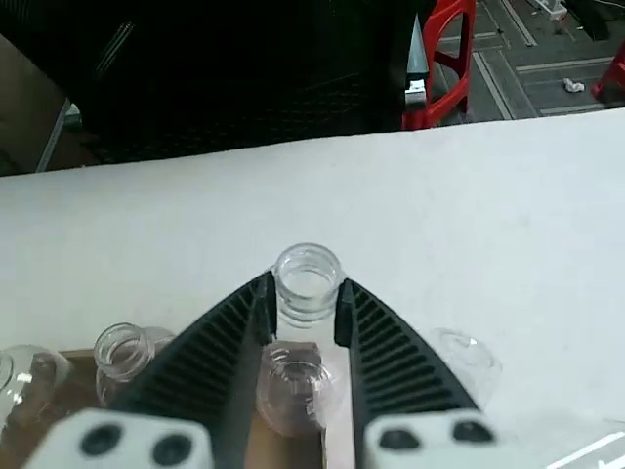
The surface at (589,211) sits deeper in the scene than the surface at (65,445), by 256 mm.
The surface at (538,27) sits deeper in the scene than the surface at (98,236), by 1301 mm.
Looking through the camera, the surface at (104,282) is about 322 mm away.
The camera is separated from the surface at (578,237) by 313 mm.
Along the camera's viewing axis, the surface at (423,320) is 284 mm out.
